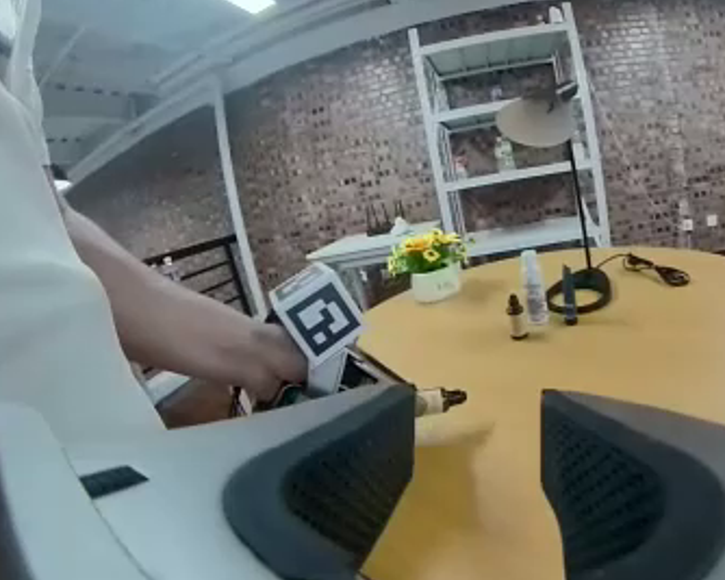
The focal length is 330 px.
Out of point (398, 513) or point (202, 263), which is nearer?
point (398, 513)

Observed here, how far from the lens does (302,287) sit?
1.035 ft

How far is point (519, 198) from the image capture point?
7.536ft

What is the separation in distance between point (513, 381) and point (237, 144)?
11.851 feet

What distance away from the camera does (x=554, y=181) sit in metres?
2.130

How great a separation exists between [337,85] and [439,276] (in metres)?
2.561

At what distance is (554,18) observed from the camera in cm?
126.2

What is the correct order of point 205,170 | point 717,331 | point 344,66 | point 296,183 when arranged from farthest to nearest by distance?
point 205,170 > point 296,183 > point 344,66 > point 717,331

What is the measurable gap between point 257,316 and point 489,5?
12.162ft

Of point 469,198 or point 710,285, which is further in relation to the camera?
point 469,198

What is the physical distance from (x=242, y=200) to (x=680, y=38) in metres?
4.425

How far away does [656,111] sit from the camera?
5.157 ft

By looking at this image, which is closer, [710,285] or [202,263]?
[710,285]

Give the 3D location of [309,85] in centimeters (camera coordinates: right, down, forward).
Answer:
(-59.7, -181.7, 276.7)

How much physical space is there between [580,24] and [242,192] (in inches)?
140.12

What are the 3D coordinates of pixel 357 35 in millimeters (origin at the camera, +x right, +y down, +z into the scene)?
(-200, -2153, 2404)

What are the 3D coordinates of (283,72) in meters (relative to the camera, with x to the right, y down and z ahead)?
(-0.889, -1.993, 2.841)

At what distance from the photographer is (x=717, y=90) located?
4.060 feet

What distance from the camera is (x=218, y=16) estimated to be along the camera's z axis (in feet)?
8.422

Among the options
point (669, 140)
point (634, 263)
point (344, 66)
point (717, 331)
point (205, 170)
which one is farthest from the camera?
point (205, 170)

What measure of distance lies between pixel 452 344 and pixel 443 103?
179.9 centimetres

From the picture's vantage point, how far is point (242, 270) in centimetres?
369.8

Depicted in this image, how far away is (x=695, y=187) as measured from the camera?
1.606 metres
